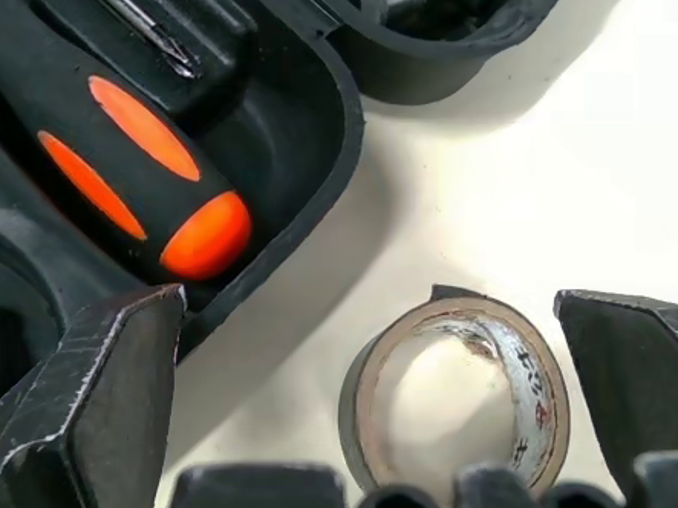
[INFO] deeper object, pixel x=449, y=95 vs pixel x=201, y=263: Pixel x=449, y=95
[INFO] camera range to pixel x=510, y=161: 16.1 cm
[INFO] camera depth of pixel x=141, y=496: 7.4 cm
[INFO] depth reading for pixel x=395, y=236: 14.8 cm
